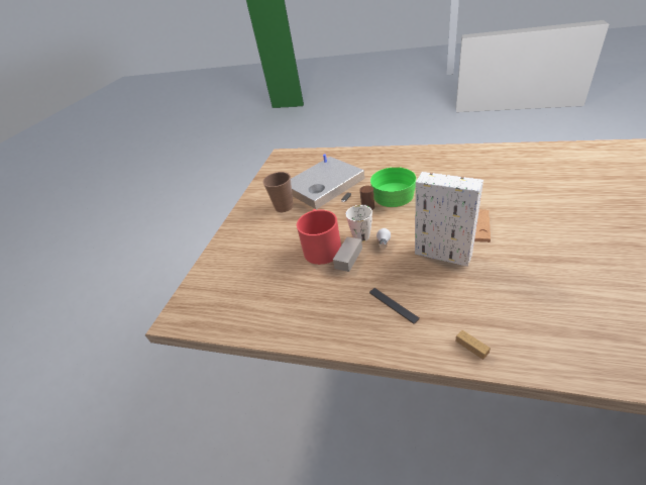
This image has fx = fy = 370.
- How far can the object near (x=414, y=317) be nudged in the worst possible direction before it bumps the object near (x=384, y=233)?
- 11 cm
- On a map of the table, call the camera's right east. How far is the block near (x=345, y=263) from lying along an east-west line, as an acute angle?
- 64 deg
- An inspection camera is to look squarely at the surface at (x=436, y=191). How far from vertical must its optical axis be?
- 90 deg
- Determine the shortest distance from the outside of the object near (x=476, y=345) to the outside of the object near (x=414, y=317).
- 7 cm
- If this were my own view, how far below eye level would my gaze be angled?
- 40 deg
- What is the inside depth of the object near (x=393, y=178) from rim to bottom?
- 4 cm
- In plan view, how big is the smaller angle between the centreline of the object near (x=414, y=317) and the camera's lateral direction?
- 49 deg
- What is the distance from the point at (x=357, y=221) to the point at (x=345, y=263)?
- 10 cm
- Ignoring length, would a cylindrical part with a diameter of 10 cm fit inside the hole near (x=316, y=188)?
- No
